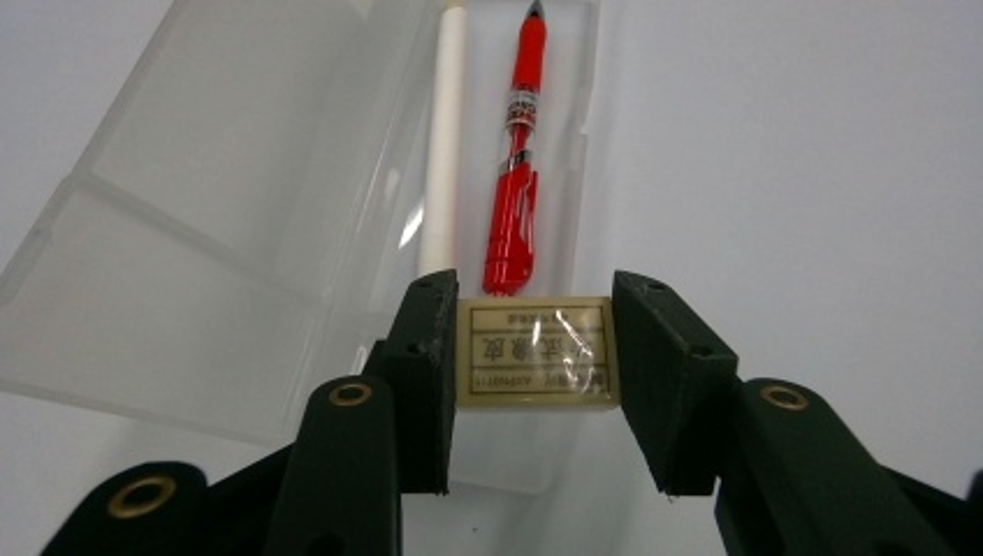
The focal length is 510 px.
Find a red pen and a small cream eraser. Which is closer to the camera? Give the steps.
Red pen: pixel (511, 235), depth ≈ 17.2 cm
Small cream eraser: pixel (536, 353), depth ≈ 9.1 cm
Compare the depths: 9.1 < 17.2
Closer to the camera: small cream eraser
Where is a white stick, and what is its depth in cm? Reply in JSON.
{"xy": [439, 232], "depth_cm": 17.5}
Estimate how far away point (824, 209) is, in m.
0.177
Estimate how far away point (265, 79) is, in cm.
23.2
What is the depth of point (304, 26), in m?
0.245
